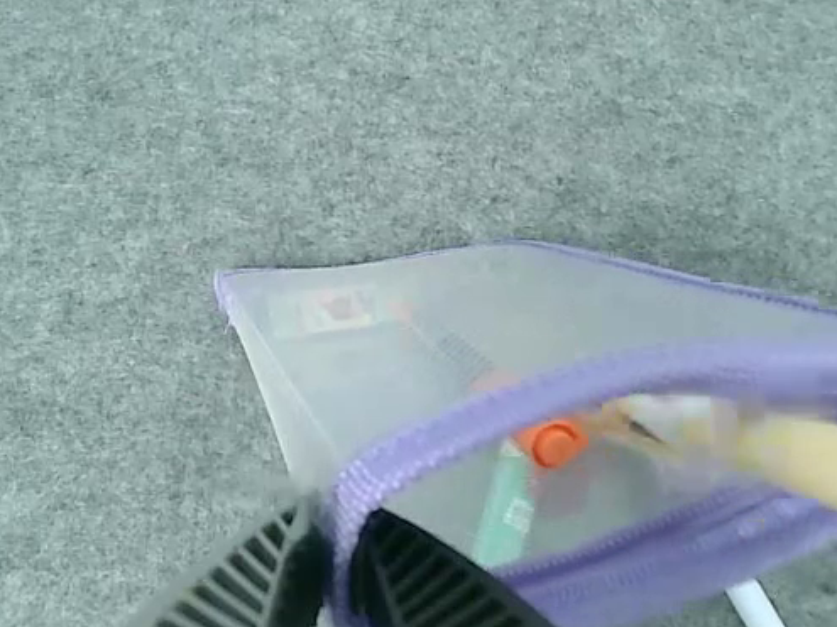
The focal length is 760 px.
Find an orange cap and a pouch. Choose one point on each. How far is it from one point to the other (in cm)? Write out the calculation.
Orange cap: pixel (552, 441), depth ≈ 28.8 cm
Pouch: pixel (425, 327), depth ≈ 29.5 cm
Offset in the image plane ≈ 6.5 cm
Depth offset = 29.5 - 28.8 = 0.7 cm
Straight-line distance = √(offset in the image plane² + depth offset²) = √(6.5² + 0.7²) = 6.5 cm
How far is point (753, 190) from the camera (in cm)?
33.1
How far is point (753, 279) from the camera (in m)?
0.322
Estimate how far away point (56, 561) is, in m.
0.294
